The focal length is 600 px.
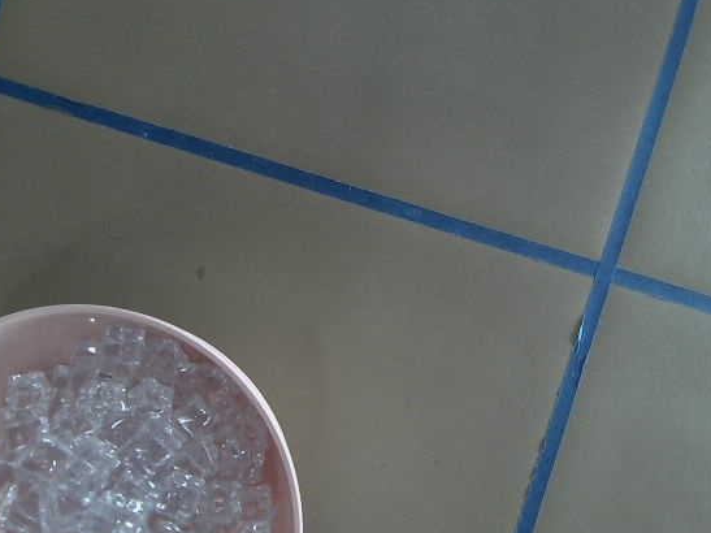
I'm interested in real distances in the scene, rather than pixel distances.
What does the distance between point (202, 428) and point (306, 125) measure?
7.30 inches

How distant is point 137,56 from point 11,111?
8.4 centimetres

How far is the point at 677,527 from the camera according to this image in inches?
14.18

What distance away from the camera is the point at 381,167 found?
36.5cm

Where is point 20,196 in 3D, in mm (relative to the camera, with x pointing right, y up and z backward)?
(-204, 42, -368)

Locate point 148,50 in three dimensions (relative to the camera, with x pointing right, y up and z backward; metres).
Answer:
(-0.125, 0.131, -0.367)

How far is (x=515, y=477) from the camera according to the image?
0.362m

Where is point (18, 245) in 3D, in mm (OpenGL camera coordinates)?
(-204, 13, -367)

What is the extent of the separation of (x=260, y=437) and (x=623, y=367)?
21.9cm

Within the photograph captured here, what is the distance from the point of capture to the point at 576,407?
362 mm

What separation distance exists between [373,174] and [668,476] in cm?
25.6

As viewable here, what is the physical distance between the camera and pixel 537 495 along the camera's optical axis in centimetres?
36.2

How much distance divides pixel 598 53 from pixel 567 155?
6.5 cm

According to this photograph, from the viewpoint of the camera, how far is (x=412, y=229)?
364mm

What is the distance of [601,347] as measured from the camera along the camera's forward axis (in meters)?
0.362

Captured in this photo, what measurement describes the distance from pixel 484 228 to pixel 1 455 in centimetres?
29.9

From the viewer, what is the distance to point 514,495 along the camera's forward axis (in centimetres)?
36.2

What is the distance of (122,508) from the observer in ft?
1.029
